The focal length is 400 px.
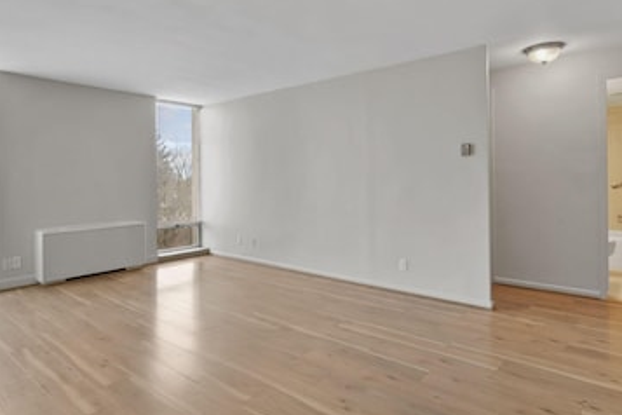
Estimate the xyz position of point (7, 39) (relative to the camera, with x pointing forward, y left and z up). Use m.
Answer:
(3.30, 2.63, 1.47)

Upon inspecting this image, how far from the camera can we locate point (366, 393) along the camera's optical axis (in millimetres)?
2390

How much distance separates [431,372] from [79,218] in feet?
15.3

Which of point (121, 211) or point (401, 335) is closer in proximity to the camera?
point (401, 335)

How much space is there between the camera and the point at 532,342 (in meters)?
3.09

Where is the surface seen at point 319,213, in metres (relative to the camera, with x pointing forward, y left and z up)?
(5.22, -0.10, -0.05)

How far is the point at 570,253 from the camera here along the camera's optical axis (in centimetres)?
432

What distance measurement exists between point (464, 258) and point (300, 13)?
2755 millimetres

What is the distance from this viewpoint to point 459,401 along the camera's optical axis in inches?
90.3

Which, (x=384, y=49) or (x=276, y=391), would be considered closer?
(x=276, y=391)

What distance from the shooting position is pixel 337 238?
5.05 meters

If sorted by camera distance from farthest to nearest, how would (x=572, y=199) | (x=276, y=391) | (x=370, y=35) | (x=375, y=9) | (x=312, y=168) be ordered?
(x=312, y=168) → (x=572, y=199) → (x=370, y=35) → (x=375, y=9) → (x=276, y=391)

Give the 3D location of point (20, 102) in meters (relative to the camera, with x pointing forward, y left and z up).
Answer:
(4.51, 3.41, 1.25)

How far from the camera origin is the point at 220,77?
4.78 metres

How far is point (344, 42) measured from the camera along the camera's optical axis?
3.61 m

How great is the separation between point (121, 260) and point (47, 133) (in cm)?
186

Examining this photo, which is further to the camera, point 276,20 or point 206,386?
point 276,20

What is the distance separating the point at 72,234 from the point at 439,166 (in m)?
4.42

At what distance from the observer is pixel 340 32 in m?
3.34

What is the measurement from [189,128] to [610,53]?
5.72 m

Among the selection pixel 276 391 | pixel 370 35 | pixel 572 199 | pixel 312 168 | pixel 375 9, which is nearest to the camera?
pixel 276 391

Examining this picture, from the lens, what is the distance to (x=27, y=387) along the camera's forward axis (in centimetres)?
242

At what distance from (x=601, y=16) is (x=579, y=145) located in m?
1.46
